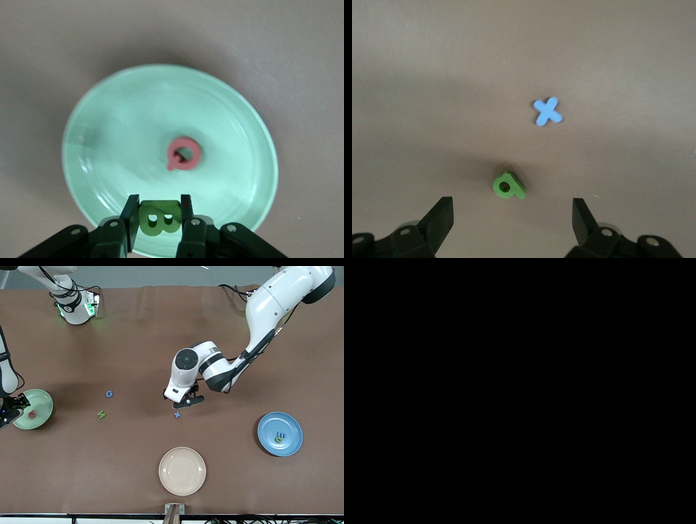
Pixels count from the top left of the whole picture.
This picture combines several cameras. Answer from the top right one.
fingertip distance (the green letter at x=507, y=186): 5.0 cm
